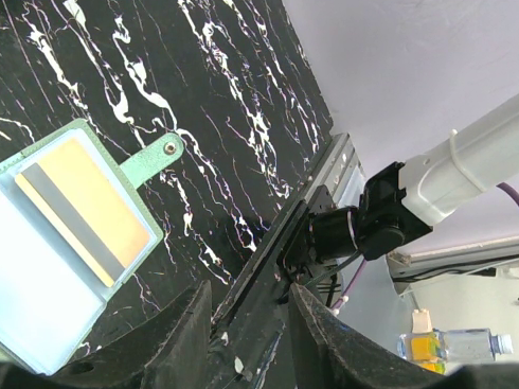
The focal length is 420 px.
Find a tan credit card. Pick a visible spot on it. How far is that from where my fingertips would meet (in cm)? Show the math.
Where the fingertips would meet: at (248, 292), depth ≈ 14.9 cm
Tan credit card: at (65, 184), depth ≈ 25.2 cm
Ahead = object depth − fingertip depth = 25.2 − 14.9 = 10.3 cm
Right of the fingertips ≈ -11.4 cm
Down from the fingertips ≈ -5.3 cm
Distance = √(ahead² + right² + down²) = √(10.3² + (-11.4)² + (-5.3)²) = 16.3 cm
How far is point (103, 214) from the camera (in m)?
0.271
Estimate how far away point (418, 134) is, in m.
0.706
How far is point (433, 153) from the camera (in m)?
0.414
